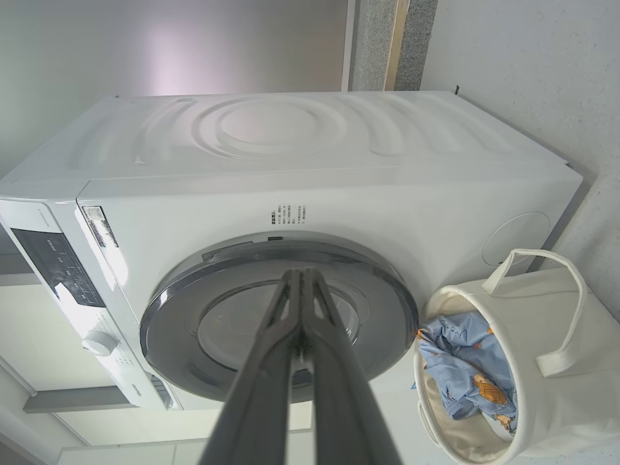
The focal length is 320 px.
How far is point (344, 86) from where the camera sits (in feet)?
4.176

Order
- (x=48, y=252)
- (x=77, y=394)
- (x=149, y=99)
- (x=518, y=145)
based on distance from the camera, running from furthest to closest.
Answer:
(x=77, y=394) > (x=149, y=99) > (x=518, y=145) > (x=48, y=252)

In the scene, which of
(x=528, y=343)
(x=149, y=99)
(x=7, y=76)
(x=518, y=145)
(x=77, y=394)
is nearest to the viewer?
(x=528, y=343)

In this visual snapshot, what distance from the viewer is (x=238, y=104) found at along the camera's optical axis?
2.217ft

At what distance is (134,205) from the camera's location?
1.335ft

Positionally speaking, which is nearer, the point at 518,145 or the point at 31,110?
the point at 518,145

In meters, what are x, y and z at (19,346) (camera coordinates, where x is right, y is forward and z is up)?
(-1.438, 1.497, -0.564)

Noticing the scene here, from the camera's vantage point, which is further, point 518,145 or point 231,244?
point 518,145

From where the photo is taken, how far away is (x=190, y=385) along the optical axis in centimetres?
64.2

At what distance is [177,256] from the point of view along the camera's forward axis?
46.6cm

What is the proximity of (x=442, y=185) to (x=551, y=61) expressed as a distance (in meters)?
0.340

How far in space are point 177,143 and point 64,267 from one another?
0.866 feet

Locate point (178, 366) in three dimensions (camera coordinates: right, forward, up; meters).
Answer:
(-0.253, 0.605, -0.257)

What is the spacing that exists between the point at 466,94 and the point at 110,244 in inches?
32.42

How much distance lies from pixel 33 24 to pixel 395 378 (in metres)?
1.559

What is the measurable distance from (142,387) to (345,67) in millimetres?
1248

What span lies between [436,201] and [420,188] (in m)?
0.037

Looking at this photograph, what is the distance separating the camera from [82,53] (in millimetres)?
1068

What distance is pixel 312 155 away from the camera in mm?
498

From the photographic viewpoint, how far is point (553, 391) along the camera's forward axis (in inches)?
14.56

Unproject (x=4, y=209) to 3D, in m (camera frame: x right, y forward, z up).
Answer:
(-0.413, 0.409, 0.031)

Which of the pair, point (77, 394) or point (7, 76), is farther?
point (77, 394)

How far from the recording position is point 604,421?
1.225ft
